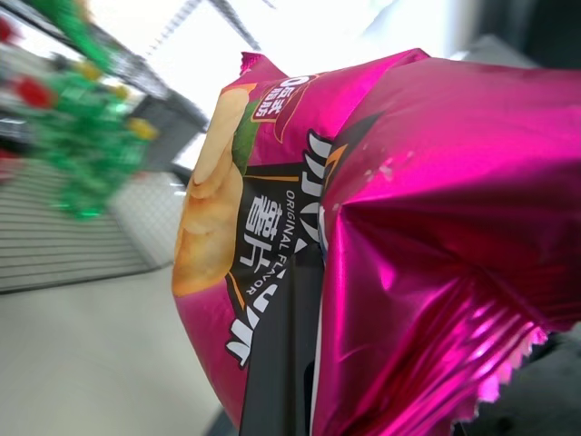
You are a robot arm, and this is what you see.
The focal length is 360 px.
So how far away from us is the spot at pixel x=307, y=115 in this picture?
~4.4 inches
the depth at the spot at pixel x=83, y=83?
~17.6 inches
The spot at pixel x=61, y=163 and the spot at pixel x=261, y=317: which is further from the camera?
the spot at pixel x=61, y=163
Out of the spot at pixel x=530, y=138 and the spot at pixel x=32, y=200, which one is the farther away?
the spot at pixel x=32, y=200
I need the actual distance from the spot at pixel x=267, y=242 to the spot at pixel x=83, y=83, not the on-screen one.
~18.0 inches
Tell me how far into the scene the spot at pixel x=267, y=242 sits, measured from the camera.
~4.5 inches
